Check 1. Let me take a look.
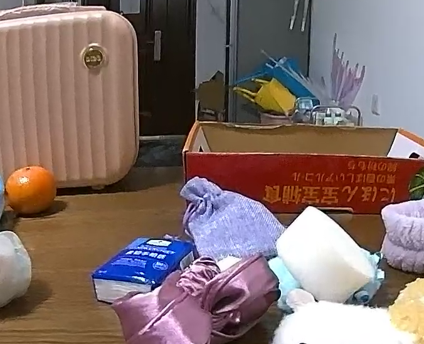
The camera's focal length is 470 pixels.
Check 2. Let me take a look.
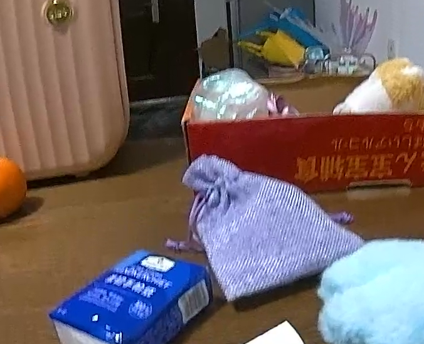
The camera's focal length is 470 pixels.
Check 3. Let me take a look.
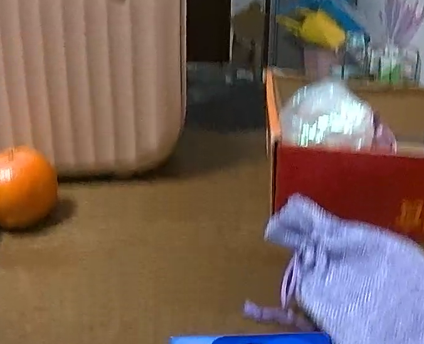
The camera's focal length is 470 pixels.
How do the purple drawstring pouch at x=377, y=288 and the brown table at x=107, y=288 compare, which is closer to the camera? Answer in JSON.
{"estimate": "purple drawstring pouch"}
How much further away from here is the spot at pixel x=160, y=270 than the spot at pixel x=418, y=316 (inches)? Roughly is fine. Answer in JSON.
{"estimate_in": 4}
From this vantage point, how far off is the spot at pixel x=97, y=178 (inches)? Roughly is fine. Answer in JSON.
{"estimate_in": 16}
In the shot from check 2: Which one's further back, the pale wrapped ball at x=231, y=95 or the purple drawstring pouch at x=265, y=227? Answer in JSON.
{"estimate": "pale wrapped ball"}
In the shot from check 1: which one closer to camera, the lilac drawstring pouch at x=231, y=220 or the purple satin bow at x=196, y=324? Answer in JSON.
{"estimate": "purple satin bow"}
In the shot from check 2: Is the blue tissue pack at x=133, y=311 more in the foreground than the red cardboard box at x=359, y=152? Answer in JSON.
{"estimate": true}
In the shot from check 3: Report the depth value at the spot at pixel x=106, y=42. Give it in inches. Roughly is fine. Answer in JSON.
{"estimate_in": 14}
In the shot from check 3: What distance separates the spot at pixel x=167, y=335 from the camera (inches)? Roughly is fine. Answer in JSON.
{"estimate_in": 9}
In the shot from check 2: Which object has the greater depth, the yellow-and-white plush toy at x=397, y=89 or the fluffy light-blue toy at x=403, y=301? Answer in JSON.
{"estimate": "yellow-and-white plush toy"}
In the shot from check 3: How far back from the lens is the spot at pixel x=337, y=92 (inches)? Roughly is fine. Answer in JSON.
{"estimate_in": 12}
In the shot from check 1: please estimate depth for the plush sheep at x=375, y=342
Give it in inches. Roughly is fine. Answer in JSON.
{"estimate_in": 8}
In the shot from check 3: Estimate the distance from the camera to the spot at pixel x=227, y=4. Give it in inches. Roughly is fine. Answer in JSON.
{"estimate_in": 178}
